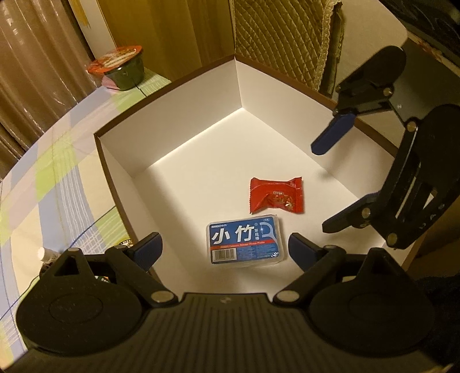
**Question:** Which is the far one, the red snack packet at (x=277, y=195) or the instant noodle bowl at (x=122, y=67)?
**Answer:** instant noodle bowl

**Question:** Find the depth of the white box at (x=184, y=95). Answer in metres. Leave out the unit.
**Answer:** 0.30

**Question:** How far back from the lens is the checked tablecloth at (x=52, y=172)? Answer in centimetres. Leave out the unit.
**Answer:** 40

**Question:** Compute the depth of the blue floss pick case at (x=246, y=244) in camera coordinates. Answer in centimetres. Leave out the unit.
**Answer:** 23

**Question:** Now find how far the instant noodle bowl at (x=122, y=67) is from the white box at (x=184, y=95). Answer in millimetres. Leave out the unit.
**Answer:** 281

